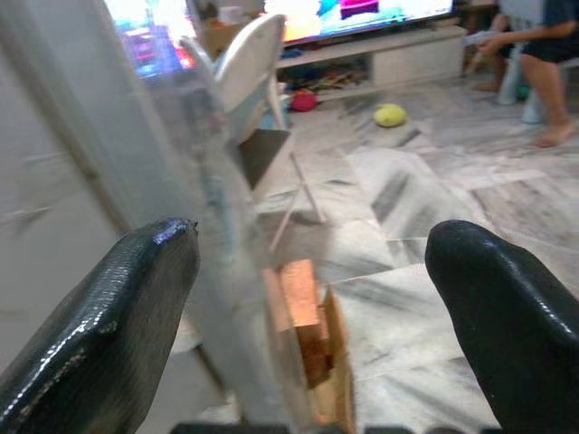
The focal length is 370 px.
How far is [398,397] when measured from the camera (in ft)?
2.80

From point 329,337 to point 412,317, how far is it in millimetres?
244

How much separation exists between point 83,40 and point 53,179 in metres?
0.07

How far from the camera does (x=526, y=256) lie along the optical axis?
0.07 m

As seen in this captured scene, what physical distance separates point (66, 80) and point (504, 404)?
0.19m

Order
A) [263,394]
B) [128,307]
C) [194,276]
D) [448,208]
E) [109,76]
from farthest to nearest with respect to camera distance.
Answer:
1. [448,208]
2. [263,394]
3. [109,76]
4. [194,276]
5. [128,307]

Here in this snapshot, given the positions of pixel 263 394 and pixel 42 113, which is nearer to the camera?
pixel 42 113

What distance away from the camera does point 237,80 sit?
817 mm

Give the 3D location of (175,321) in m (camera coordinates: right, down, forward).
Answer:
(-0.028, 0.025, 0.089)

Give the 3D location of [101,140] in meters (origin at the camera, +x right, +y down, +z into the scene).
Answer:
(-0.090, -0.036, 0.174)

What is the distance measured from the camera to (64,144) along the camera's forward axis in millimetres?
171

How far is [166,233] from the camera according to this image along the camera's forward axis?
8.3 centimetres

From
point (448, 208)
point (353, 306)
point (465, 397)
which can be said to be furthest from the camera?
point (448, 208)

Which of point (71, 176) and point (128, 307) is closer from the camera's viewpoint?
point (128, 307)

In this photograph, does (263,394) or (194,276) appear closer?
(194,276)

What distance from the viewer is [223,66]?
0.73m

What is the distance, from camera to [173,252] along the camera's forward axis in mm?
84

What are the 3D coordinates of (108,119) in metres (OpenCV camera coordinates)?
(-0.084, -0.045, 0.170)

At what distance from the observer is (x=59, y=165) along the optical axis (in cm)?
17.5

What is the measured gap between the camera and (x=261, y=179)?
37.55 inches

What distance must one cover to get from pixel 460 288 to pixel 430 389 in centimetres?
90.8

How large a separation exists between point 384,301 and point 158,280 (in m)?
1.06

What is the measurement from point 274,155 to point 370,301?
506mm
